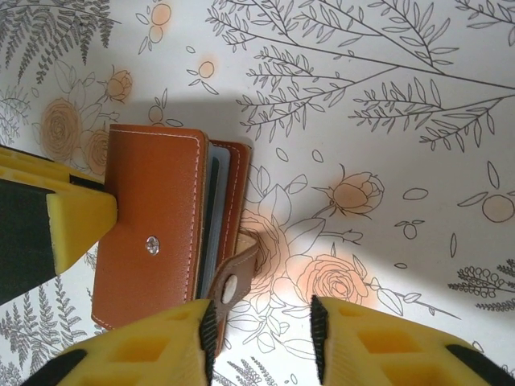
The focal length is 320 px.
how far do the fingers have to go forward to get to the card holder at (153, 217)
Tell me briefly. -> About 51mm along the axis.
To point the jaws dead-on at the card holder at (153, 217), how much should they move horizontally and vertically in the gripper's frame? Tell me briefly. -> Just 48mm left and 3mm up.
